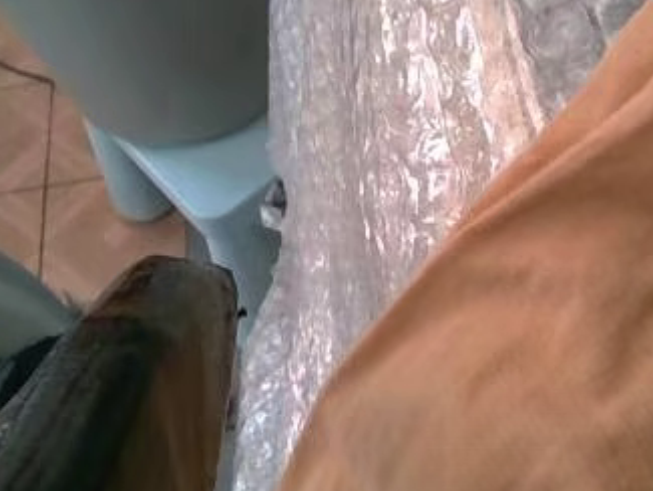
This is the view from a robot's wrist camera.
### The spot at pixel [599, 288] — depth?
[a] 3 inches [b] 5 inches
a

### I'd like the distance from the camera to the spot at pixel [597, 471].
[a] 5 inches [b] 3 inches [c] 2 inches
b

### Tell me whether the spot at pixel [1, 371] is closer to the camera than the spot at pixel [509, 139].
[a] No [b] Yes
a

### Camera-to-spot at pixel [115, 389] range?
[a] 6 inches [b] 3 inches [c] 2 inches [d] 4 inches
b

